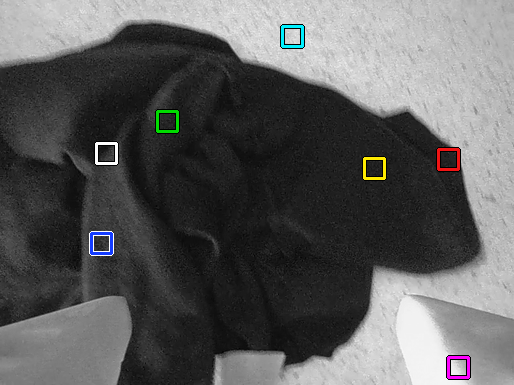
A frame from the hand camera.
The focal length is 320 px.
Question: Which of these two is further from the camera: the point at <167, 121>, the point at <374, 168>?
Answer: the point at <374, 168>

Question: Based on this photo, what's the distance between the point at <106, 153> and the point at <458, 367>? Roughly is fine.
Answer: 17 cm

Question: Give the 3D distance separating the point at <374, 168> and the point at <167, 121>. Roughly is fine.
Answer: 14 cm

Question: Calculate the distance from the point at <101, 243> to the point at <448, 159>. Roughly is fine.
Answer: 25 cm

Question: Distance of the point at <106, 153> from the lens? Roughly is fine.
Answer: 16 cm

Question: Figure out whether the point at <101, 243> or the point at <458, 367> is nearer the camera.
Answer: the point at <458, 367>

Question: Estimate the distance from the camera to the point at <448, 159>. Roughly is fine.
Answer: 25 cm

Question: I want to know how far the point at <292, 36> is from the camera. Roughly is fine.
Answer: 27 cm

